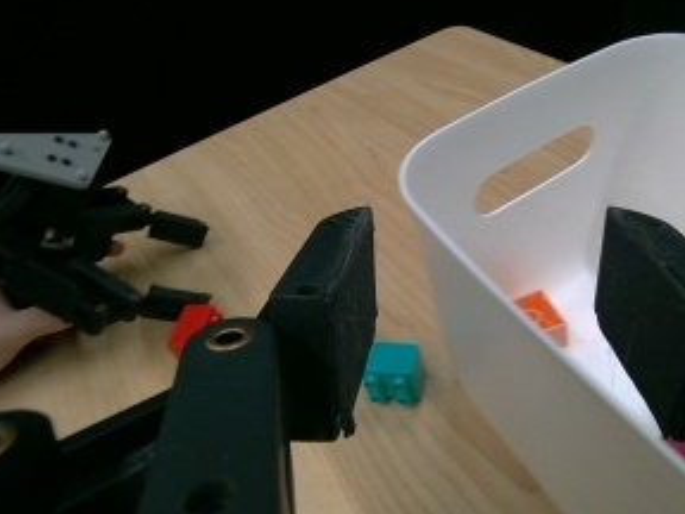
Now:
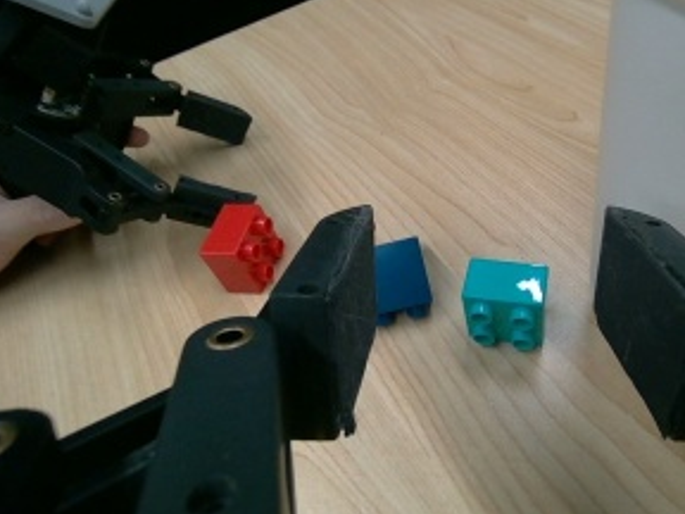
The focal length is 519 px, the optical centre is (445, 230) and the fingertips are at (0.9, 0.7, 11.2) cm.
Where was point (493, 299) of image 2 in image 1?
[380, 371]
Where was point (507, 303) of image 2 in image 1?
[389, 374]
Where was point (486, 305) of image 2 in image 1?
[374, 376]
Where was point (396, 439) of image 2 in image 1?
[312, 477]
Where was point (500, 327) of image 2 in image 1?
[387, 390]
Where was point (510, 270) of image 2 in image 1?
[392, 349]
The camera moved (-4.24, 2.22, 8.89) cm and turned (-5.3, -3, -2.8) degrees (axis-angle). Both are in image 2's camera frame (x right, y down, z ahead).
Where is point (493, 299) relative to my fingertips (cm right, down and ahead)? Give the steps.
In image 1: (380, 371)
Lens distortion: small
Without the rotation = (380, 371) rotated by (5.3, 3, 2.8) degrees = (403, 317)
Parallax in x = 403 - 493 = -90 px
Pixels from centre = 403 - 445 = -42 px
Depth = (focal length × move right - pixels from centre × move ahead) / parallax = (519 × (-4.24) - (-42) × 8.89) / (-90) = (-2200.56 - (-373.38)) / (-90) = -1827.18 / (-90) = 20.3 cm
Right of the camera = (x - centre x) × depth / focal length = (493 - 445) × 20.3 / 519 = 1.9 cm
Down from the camera = (y - centre y) × depth / focal length = (299 - 230) × 20.3 / 519 = 2.7 cm
From the fingertips = (right, down, depth) - fingertips = (1.9, 2.7, 20.3) - (0.9, 0.7, 11.2) = (1.0, 2.0, 9.1) cm
Between the fingers? no
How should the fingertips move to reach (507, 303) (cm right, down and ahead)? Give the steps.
In image 1: (389, 374)
Lens distortion: small
Without the rotation = (389, 374) rotated by (5.3, 3, 2.8) degrees = (412, 321)
Parallax in x = 412 - 507 = -95 px
Pixels from centre = 412 - 445 = -33 px
Depth = (focal length × move right - pixels from centre × move ahead) / parallax = (519 × (-4.24) - (-33) × 8.89) / (-95) = (-2200.56 - (-293.37)) / (-95) = -1907.19 / (-95) = 20.1 cm
Right of the camera = (x - centre x) × depth / focal length = (507 - 445) × 20.1 / 519 = 2.4 cm
Down from the camera = (y - centre y) × depth / focal length = (303 - 230) × 20.1 / 519 = 2.8 cm
From the fingertips = (right, down, depth) - fingertips = (2.4, 2.8, 20.1) - (0.9, 0.7, 11.2) = (1.5, 2.1, 8.9) cm
Between the fingers? no
